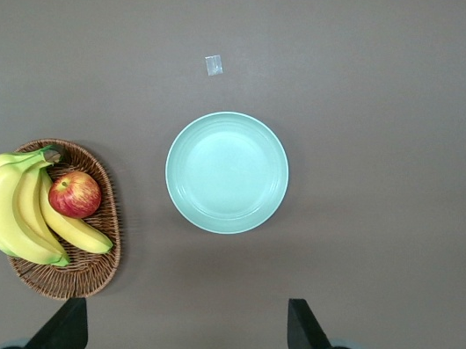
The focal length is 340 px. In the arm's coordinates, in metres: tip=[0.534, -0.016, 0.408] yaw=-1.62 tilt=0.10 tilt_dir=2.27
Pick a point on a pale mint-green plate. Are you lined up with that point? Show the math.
Pale mint-green plate: pixel (226, 173)
Going straight down, the gripper lands at: (223, 175)
Gap right in the image: about 0.006 m
Gap up in the image: about 0.002 m
Image right, in the arm's axes = (cos(yaw), sin(yaw)) = (cos(-1.62), sin(-1.62)) = (-0.049, -0.999)
Image up, in the arm's axes = (-sin(yaw), cos(yaw)) = (0.999, -0.049)
Move = gap right * image right + gap up * image up = 0.006 * (-0.049, -0.999) + 0.002 * (0.999, -0.049) = (0.002, -0.006) m
New position = tip + move = (0.534, -0.016) + (0.002, -0.006) = (0.536, -0.022) m
Length of the move = sqrt(0.002^2 + (-0.006)^2) = 0.006 m
Lined up (within 0.02 m)? 0.006 < 0.02, so yes
